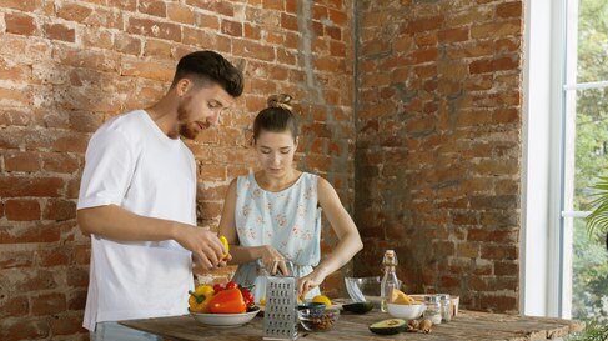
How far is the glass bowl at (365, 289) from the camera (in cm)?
301.4
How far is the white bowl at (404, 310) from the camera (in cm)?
267.6
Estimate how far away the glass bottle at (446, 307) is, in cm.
279.5
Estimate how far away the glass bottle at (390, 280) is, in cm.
287.5
